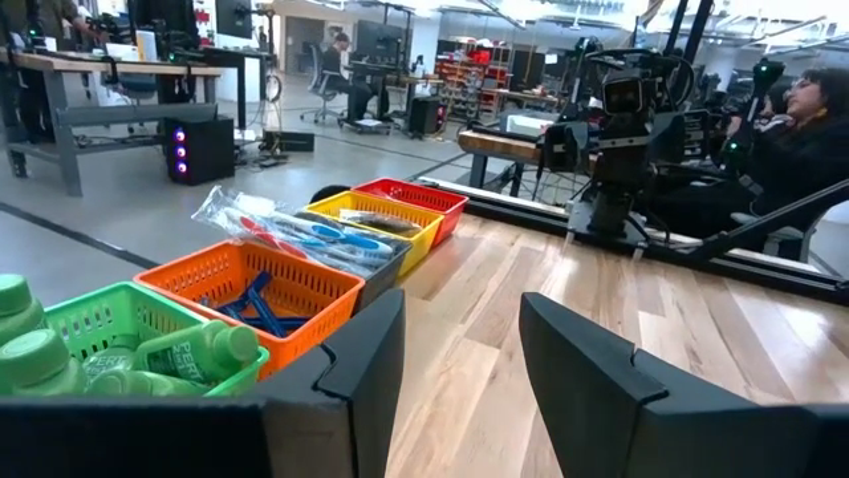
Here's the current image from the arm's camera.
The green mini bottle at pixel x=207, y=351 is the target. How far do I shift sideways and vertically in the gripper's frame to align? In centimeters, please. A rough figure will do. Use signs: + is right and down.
(-14, 9)

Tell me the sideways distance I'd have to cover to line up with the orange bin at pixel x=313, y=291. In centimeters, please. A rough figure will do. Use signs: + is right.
-12

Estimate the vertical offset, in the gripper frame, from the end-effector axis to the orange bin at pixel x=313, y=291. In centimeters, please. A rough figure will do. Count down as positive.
12

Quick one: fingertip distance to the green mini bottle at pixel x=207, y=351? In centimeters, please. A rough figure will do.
21

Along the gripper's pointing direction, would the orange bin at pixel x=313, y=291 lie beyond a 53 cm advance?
no

